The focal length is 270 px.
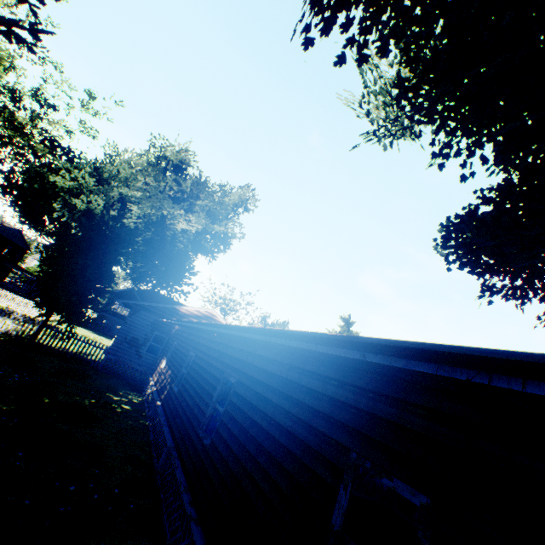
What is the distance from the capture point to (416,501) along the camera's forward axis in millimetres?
2473

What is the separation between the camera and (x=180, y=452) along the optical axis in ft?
24.4

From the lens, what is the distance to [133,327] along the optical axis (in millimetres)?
18969

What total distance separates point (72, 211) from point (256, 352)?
3417cm

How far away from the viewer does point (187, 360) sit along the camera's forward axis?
11906mm

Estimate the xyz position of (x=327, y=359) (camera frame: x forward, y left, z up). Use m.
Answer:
(4.06, -0.82, -1.30)

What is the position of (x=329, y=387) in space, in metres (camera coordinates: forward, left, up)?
(4.08, -0.85, -1.72)

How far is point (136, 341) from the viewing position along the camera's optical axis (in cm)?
1895

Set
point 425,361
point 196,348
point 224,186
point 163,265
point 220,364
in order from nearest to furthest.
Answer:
point 425,361
point 220,364
point 196,348
point 163,265
point 224,186

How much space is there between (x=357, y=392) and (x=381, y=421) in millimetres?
514

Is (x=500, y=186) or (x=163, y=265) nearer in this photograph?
(x=500, y=186)

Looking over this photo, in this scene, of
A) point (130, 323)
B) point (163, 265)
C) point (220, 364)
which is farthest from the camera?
point (163, 265)

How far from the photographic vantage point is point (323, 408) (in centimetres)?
397

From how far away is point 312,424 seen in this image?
13.1 ft

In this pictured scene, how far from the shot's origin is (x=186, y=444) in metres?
7.38

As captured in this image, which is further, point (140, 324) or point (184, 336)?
point (140, 324)

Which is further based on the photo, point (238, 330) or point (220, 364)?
point (220, 364)

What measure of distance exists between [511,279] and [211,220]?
109ft

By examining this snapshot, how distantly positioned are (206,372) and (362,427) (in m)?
6.66

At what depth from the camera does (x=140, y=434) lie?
35.3ft

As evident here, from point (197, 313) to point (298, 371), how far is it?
17.4 metres

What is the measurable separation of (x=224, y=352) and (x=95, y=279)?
8693 millimetres

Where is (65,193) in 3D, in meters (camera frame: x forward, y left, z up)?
(30.53, 23.14, 8.83)
